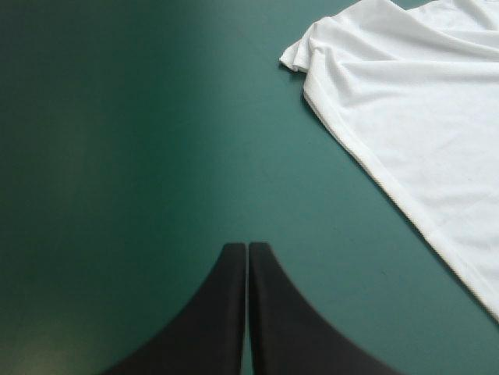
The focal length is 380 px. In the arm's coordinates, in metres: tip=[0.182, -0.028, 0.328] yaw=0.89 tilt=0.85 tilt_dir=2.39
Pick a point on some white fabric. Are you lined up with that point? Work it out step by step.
White fabric: pixel (402, 82)
Spot straight below the gripper: (231, 339)
Offset right in the image ≈ 0.220 m
Offset up in the image ≈ 0.293 m
Image right, in the arm's axes = (cos(yaw), sin(yaw)) = (cos(0.89), sin(0.89)) = (0.629, 0.777)
Image up, in the arm's axes = (-sin(yaw), cos(yaw)) = (-0.777, 0.629)
Move = offset right × image right + offset up × image up = 0.220 × (0.629, 0.777) + 0.293 × (-0.777, 0.629) = (-0.089, 0.355) m
Target = tip + move = (0.182, -0.028) + (-0.089, 0.355) = (0.093, 0.327) m
Length of the move = √((-0.089)² + 0.355²) = 0.366 m
Lined up (within 0.02 m)? 0.366 ≥ 0.02, so no
